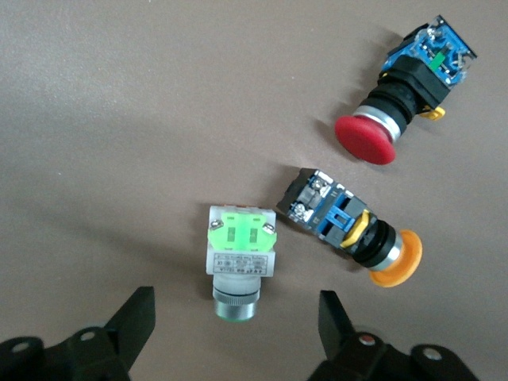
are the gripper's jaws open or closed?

the jaws are open, with a wide gap between them.

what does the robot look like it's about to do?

pick up a push-button switch

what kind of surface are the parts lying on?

a plain grayish-brown surface

What move in the gripper's own frame would carry the fingertips to the yellow button at (355, 235)? No need to be exact.

Right 6 cm; up 4 cm; forward 0 cm.

